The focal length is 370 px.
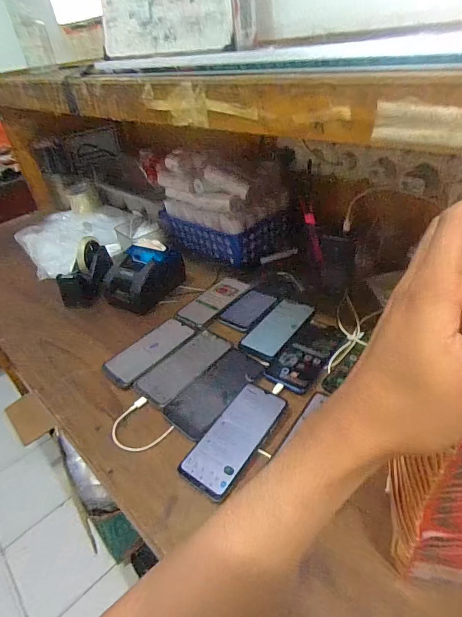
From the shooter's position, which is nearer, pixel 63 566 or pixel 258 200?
pixel 258 200

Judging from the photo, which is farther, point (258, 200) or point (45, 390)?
point (258, 200)

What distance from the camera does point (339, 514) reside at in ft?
1.370

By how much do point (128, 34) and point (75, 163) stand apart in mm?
408

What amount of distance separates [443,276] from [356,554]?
13.38 inches

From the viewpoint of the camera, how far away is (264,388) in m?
0.558

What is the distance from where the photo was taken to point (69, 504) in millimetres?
1276

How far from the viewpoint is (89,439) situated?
53.7 cm

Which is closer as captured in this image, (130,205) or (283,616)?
(283,616)

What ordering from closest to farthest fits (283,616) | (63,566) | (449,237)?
(449,237) < (283,616) < (63,566)

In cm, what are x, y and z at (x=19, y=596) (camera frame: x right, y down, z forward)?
(-70.4, 96.0, 123.5)

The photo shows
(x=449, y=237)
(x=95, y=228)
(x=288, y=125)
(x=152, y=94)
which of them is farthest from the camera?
(x=95, y=228)

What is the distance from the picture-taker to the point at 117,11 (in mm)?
1097

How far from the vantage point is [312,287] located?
0.738m

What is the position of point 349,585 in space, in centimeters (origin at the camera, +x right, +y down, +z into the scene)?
(11.9, 27.8, 37.1)

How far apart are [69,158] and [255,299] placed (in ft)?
2.774

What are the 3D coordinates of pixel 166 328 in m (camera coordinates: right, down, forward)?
(-0.123, 0.038, 0.711)

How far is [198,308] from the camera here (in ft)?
2.427

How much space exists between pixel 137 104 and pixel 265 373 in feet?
1.609

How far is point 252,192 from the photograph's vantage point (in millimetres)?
805

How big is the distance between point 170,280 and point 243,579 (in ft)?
2.167

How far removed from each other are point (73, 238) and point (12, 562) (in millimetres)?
1069

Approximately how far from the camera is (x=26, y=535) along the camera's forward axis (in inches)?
47.83
